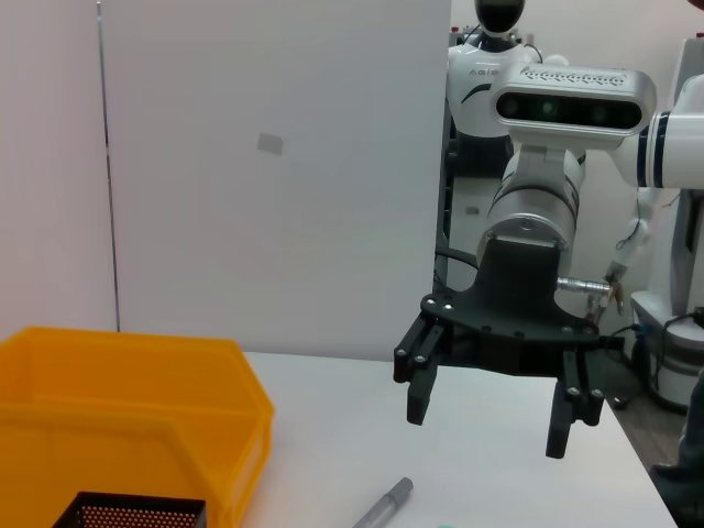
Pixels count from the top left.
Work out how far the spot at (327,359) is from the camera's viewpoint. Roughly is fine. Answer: about 0.85 meters
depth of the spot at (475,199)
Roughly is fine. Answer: about 2.58 meters
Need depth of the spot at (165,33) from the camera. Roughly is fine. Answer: about 0.78 meters
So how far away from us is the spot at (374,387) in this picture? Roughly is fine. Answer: about 0.77 meters
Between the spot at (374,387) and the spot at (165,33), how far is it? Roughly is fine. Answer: about 0.47 meters
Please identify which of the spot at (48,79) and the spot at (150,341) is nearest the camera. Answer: the spot at (150,341)
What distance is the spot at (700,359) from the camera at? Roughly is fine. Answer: about 2.47 meters
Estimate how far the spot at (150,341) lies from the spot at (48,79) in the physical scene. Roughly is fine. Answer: about 0.32 meters
